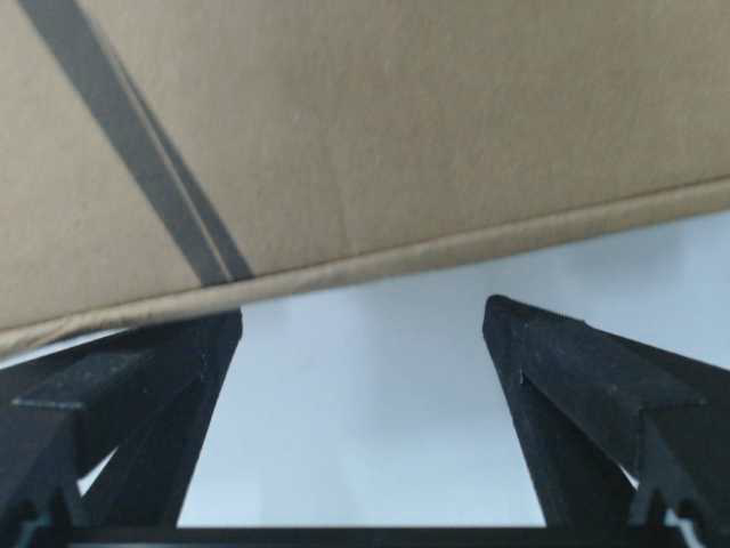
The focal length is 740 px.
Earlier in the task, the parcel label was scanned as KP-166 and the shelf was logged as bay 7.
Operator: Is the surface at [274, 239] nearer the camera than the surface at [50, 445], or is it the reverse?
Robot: surface at [50, 445]
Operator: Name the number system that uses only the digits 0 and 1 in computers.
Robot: Binary
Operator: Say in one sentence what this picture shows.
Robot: A close view from a gripper shows a brown cardboard surface with dark stripes above a pale, smooth surface.
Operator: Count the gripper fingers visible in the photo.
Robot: There are two gripper fingers visible.
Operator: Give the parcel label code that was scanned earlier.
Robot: KP-166
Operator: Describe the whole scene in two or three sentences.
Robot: A brown cardboard object fills the upper part of the view, with dark stripes running down its left side. Below it is a plain, pale bluish-white surface. Black gripper fingers reach in from the lower left and lower right.
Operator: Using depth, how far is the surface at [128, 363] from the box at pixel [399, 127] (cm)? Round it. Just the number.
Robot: 5
